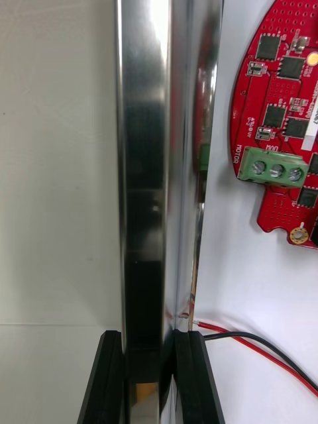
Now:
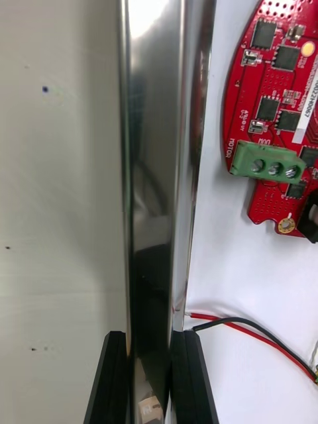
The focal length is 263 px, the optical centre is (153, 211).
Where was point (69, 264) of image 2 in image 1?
out of view
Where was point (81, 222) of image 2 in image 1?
out of view
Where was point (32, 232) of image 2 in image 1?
out of view
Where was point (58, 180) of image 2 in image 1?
out of view
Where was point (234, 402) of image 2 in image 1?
out of view
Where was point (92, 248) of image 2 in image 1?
out of view
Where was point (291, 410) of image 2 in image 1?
out of view
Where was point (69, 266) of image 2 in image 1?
out of view
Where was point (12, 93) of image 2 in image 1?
out of view
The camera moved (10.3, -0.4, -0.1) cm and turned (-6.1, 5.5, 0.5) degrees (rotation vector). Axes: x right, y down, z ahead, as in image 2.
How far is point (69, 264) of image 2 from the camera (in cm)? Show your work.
Same point in image 1: out of view, so can't triangulate
Depth by eye: about 11.1 cm
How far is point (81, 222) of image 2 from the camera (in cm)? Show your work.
Same point in image 1: out of view, so can't triangulate
Depth by eye: about 10.4 cm
